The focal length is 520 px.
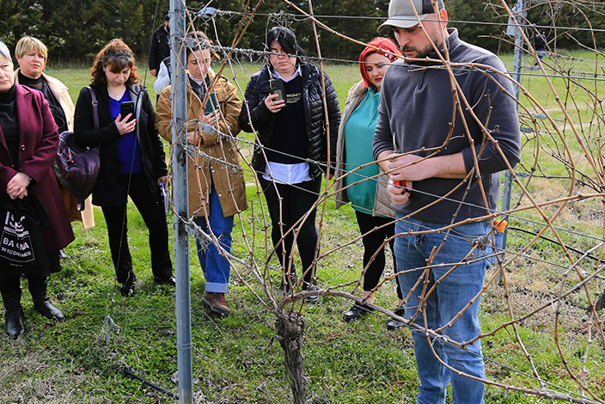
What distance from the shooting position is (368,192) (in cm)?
328

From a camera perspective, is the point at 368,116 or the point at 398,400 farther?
the point at 368,116

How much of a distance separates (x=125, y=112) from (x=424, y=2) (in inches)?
91.2

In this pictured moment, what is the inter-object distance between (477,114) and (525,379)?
1.67 m

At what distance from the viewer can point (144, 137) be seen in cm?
351

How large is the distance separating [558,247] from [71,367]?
4.07 m

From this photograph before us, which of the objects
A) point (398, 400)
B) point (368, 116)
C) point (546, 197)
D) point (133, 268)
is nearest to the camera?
point (398, 400)

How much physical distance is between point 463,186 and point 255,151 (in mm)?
1604

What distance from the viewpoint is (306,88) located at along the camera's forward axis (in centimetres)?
335

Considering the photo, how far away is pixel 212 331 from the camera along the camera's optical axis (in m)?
3.29

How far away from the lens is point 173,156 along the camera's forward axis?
2.18 meters

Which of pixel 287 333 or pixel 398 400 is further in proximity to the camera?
pixel 398 400

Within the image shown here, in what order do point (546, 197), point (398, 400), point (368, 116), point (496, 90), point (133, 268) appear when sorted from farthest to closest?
point (546, 197)
point (133, 268)
point (368, 116)
point (398, 400)
point (496, 90)

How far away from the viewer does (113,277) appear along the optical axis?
3975 mm

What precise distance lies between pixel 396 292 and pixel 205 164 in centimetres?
154

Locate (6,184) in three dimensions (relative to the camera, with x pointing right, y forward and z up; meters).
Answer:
(-1.71, 2.98, 0.10)

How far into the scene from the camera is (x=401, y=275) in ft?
7.56

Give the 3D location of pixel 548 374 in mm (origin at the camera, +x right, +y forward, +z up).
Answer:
(1359, 2922, -950)

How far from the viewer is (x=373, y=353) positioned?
122 inches

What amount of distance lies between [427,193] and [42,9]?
69.3 ft

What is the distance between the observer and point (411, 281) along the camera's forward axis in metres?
2.30

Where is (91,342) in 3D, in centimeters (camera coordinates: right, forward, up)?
(-125, 308, -83)

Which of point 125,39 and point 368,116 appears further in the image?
point 125,39
